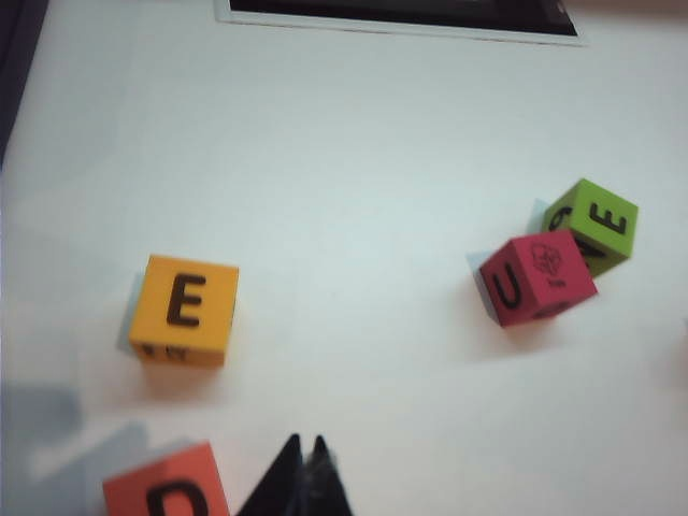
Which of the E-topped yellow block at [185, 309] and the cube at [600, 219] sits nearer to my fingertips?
E-topped yellow block
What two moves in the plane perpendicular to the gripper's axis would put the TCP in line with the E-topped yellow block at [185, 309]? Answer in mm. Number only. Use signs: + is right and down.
(-86, 77)
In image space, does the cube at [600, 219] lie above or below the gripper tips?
above
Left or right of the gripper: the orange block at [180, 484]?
left
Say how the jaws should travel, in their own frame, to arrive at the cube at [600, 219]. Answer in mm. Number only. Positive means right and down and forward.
(194, 75, 277)
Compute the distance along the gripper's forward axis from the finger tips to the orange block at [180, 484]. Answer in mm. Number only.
88
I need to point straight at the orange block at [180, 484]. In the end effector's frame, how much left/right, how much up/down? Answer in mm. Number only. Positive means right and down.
(-74, 129)
